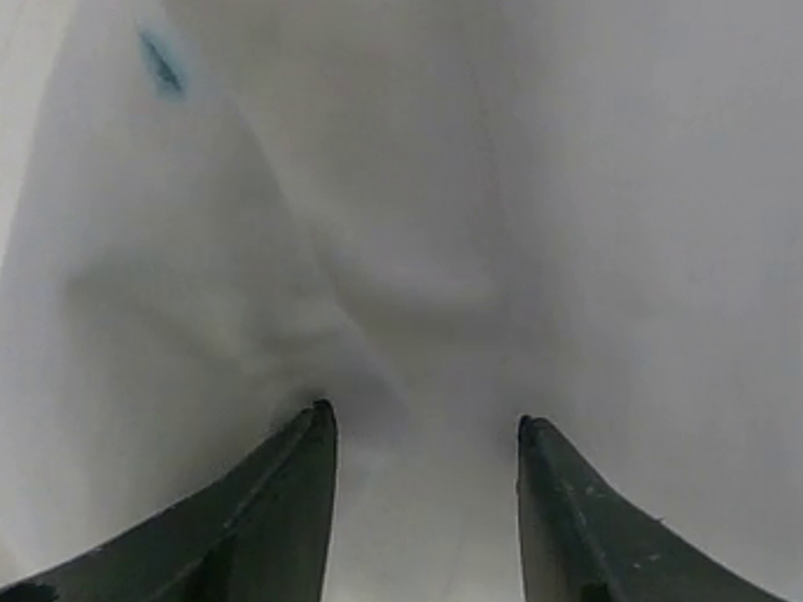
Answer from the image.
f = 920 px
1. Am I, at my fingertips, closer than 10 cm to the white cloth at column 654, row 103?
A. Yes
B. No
A.
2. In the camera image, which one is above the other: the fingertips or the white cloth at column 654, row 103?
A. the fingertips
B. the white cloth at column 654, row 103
B.
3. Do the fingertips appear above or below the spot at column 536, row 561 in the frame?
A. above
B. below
A.
